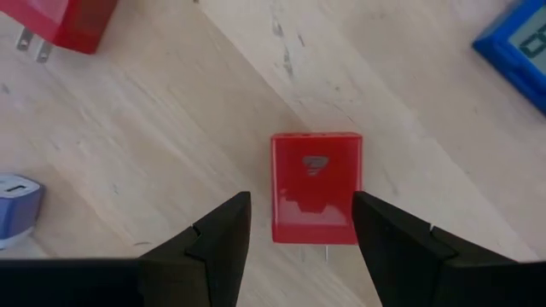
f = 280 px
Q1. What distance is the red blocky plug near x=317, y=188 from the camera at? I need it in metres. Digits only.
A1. 0.135

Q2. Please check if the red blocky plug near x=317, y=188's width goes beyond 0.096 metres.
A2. No

